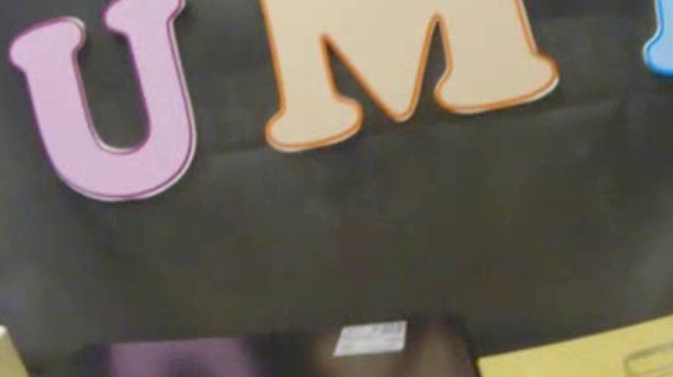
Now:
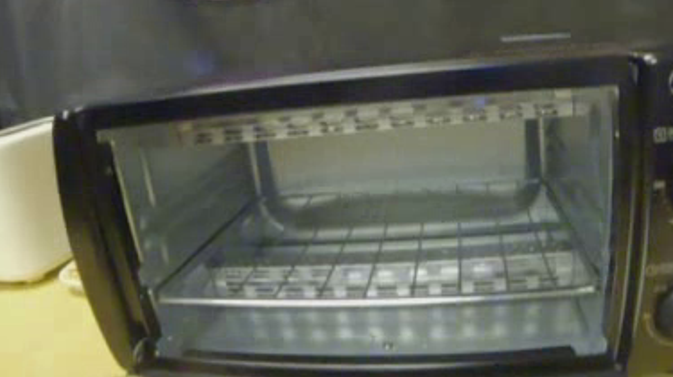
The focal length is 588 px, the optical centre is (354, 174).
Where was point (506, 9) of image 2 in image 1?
[390, 211]
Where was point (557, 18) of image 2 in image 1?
[442, 216]
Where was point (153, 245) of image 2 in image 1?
out of view
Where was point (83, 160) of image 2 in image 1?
out of view
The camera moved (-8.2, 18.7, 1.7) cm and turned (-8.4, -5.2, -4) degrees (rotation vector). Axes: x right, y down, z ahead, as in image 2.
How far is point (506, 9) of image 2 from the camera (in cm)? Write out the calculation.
Same point in image 1: (390, 211)
Lens distortion: too large to triangulate
Depth by eye ≈ 68.9 cm
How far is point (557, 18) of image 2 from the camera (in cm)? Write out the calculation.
Same point in image 1: (442, 216)
Lens distortion: too large to triangulate
Depth by eye ≈ 67.9 cm
